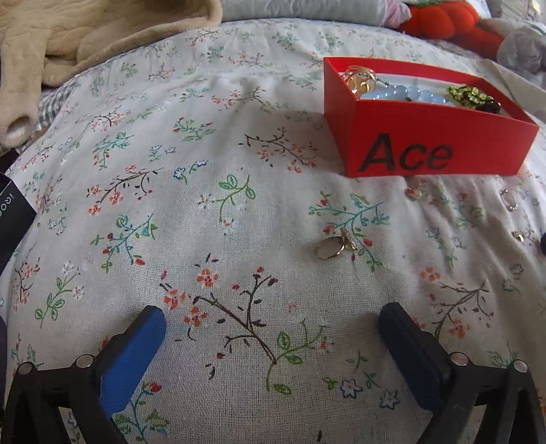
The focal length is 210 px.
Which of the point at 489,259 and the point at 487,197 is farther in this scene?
the point at 487,197

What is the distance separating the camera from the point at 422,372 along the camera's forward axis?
61 millimetres

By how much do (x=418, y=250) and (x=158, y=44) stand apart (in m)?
0.53

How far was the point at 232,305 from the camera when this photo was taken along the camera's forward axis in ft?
0.36

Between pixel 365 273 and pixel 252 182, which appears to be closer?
pixel 365 273

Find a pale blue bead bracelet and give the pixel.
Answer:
(399, 93)

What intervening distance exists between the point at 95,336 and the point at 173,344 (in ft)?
0.14

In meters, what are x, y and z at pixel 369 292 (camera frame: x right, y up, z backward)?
(0.044, -0.029, -0.109)

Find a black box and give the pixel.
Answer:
[10, 218]

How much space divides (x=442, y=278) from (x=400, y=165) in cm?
8.1

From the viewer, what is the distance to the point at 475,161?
141 millimetres

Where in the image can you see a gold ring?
(336,246)

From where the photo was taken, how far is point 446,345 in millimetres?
86

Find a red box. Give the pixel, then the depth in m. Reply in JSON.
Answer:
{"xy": [426, 136], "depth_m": 0.131}

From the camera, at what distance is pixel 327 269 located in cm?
11.9

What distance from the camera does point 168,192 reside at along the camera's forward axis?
14.8 centimetres

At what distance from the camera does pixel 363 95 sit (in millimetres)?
155

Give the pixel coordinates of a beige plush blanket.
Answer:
[85,37]

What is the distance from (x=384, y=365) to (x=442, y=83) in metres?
0.24

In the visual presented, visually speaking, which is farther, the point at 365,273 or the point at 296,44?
the point at 296,44

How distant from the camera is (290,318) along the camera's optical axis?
0.340 feet

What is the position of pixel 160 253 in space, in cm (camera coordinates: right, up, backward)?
(-5.9, -1.2, -12.3)
